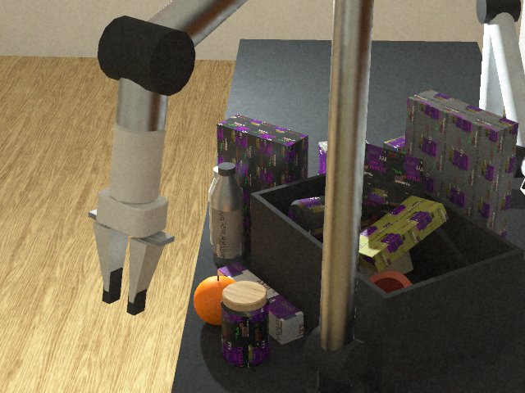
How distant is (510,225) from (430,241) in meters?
0.297

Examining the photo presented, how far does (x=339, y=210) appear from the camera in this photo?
1.460 meters

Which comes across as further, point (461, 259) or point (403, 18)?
point (403, 18)

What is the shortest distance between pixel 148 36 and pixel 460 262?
92.3 centimetres

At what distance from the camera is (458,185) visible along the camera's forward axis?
1878 millimetres

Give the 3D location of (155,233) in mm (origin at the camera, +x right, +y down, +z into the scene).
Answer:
(-109, 38, 1135)

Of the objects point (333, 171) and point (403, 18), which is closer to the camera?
point (333, 171)

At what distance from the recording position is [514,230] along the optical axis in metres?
2.095

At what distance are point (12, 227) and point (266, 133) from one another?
2218 mm

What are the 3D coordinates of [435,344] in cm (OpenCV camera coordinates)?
(26.1, 22.2, 167.1)

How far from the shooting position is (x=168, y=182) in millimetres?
4313

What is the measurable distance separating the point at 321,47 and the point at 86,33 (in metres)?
2.729

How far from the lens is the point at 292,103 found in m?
2.652

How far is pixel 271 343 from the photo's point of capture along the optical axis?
177.1cm

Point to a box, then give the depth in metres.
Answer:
[399, 232], 1.736 metres

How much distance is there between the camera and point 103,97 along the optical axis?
5.090m

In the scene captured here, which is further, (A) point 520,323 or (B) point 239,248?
(B) point 239,248

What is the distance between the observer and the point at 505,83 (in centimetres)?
204.2
